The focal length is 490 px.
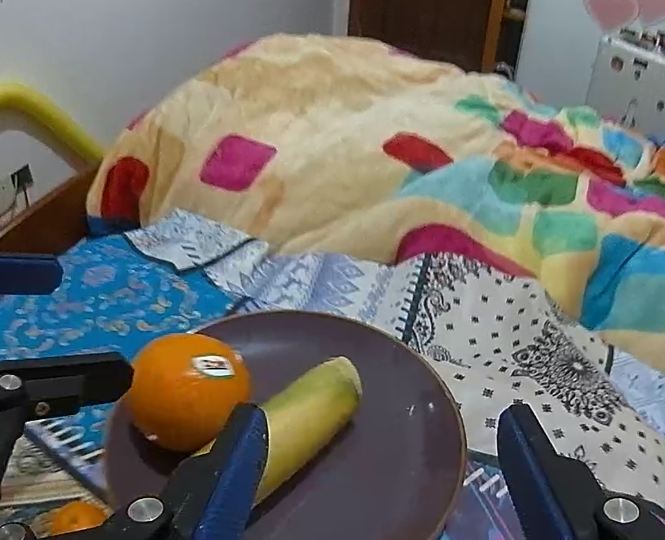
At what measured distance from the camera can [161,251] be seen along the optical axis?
48.1cm

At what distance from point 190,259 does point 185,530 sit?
431 millimetres

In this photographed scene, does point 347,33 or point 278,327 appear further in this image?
point 347,33

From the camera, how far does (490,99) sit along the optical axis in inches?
33.42

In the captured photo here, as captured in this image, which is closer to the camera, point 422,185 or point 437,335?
point 437,335

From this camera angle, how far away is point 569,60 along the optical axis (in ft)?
5.444

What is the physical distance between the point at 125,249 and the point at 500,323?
1.241 feet

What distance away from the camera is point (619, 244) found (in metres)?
0.479

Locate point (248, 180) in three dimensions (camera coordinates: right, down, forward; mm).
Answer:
(-104, -110, 592)

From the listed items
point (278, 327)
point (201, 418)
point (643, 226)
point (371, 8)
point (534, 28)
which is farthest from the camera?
point (371, 8)

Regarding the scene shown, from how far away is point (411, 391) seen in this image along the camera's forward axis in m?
0.281

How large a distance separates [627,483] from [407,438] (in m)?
0.136

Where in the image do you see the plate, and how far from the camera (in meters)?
[393, 484], 0.236 meters

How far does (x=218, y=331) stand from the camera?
1.032 ft

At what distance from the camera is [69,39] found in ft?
3.861

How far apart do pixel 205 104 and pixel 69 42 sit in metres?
0.860

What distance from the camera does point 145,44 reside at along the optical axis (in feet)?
4.816

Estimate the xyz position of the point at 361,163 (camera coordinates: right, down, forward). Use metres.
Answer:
(0.034, -0.129, 0.584)
